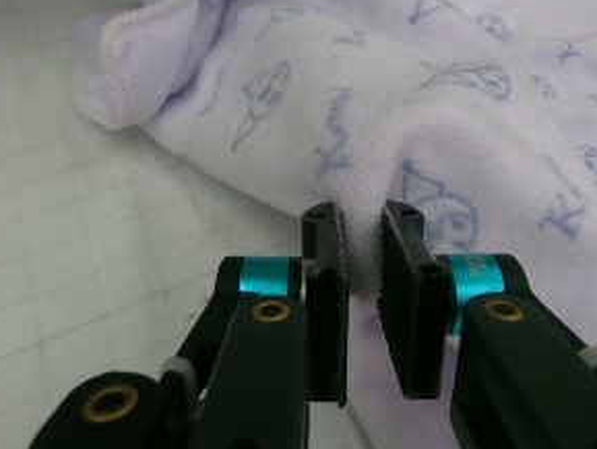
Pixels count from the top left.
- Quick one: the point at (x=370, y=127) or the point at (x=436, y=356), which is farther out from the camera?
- Farther: the point at (x=370, y=127)
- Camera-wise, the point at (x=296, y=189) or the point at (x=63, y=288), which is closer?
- It's the point at (x=296, y=189).
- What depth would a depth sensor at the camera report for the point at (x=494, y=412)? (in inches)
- Close to 2.4 in.
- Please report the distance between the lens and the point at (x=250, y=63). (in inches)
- Maybe 6.7 in.
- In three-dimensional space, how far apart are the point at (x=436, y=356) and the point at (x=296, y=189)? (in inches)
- Best guess: 2.9 in.
